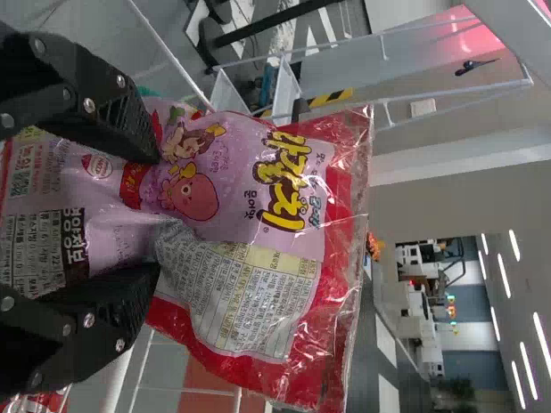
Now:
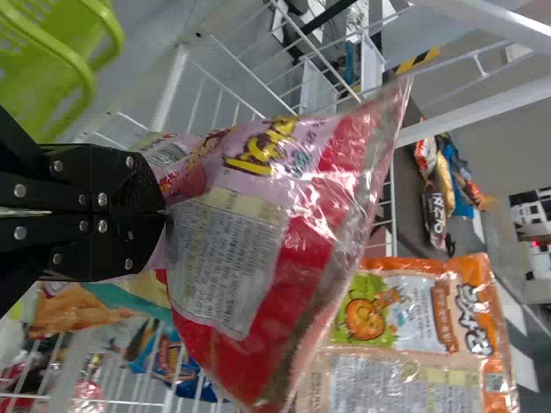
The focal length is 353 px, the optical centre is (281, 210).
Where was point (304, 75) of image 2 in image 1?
[215, 87]
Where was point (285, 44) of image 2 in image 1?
[200, 49]
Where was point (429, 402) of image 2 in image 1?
out of view
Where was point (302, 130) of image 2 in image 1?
moved
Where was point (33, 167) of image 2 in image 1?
on the gripper
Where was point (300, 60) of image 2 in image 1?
[213, 70]
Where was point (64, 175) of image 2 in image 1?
on the gripper
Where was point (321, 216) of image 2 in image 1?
moved
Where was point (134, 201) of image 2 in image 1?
moved
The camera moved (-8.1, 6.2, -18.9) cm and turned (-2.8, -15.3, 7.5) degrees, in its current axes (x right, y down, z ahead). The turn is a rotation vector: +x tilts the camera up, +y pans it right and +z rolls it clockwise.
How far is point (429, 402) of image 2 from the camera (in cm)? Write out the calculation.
Same point in image 1: out of view, so can't triangulate
Estimated depth ≈ 26.1 cm
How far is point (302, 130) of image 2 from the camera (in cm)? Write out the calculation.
Same point in image 1: it moved, so can't triangulate
Estimated depth ≈ 14.1 cm
